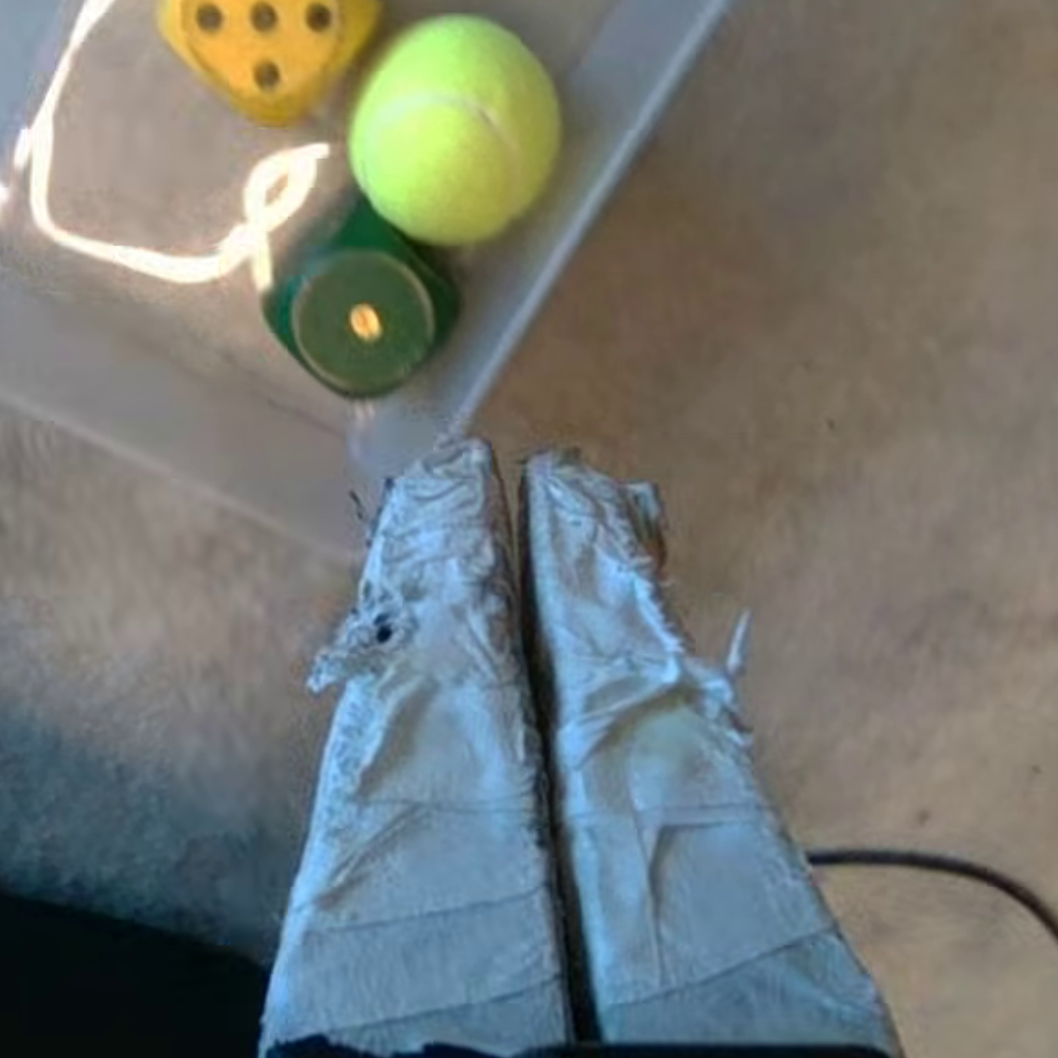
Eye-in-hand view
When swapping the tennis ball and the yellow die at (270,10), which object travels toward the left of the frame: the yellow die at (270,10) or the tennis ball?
the tennis ball

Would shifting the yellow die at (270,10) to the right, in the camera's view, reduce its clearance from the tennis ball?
yes

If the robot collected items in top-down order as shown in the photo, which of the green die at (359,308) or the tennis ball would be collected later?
the green die

